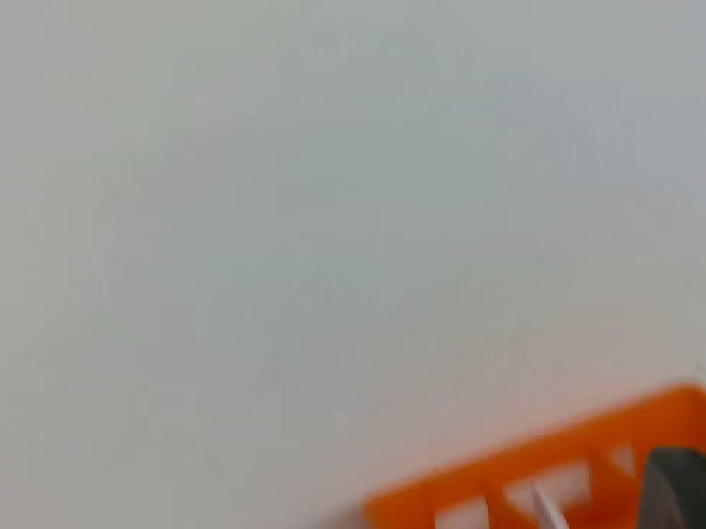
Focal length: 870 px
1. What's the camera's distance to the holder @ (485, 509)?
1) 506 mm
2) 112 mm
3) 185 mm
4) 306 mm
1
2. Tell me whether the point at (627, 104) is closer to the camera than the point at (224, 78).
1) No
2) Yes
1
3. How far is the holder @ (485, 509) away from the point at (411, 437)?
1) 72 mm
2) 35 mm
1
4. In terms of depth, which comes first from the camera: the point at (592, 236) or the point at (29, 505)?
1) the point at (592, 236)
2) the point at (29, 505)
2
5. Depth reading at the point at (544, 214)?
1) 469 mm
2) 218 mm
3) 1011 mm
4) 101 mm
1
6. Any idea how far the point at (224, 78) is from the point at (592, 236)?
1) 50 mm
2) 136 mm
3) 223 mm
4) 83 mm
3
